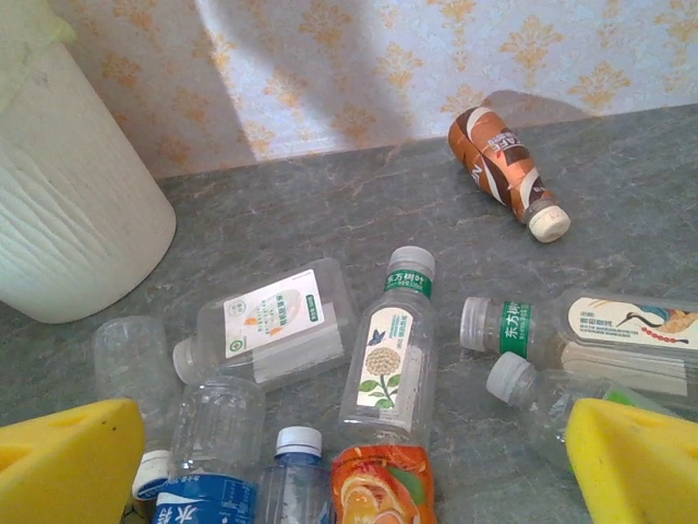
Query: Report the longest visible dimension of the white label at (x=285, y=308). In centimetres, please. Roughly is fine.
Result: about 8 cm
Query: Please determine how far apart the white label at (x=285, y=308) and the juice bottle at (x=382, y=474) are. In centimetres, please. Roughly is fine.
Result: about 16 cm
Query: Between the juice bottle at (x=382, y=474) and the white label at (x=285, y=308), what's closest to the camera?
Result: the juice bottle
